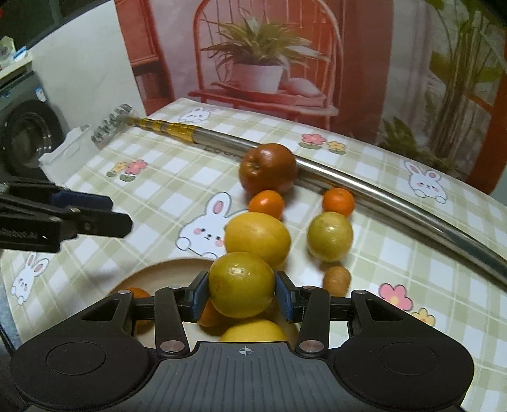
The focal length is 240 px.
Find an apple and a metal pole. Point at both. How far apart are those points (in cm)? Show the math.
Apple: at (268, 168), depth ≈ 24.6 cm
Metal pole: at (380, 196), depth ≈ 23.6 cm
Gap in the image plane ≈ 13.2 cm
Depth gap = 24.6 − 23.6 = 1.0 cm
Straight-line distance = √(gap in the image plane² + depth gap²) = √(13.2² + 1.0²) = 13.2 cm
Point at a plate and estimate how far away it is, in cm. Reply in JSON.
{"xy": [152, 276], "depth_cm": 21.2}
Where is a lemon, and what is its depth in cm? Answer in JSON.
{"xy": [257, 239], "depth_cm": 19.6}
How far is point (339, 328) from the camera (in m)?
0.179
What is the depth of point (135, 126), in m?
0.482
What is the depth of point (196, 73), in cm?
61.9
